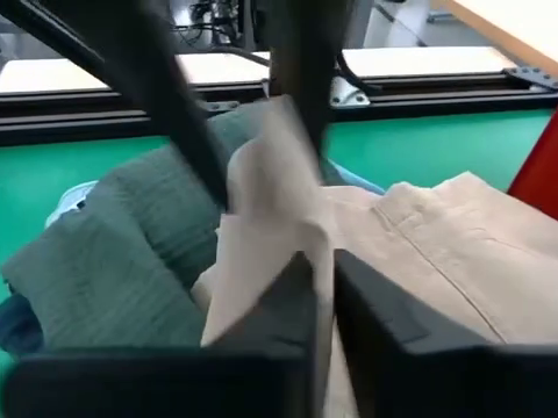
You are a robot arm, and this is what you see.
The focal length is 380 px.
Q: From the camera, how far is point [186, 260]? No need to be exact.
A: About 200 mm
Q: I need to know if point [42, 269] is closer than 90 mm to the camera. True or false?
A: False
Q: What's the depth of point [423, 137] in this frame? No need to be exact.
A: About 454 mm
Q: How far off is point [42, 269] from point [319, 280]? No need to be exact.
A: About 167 mm
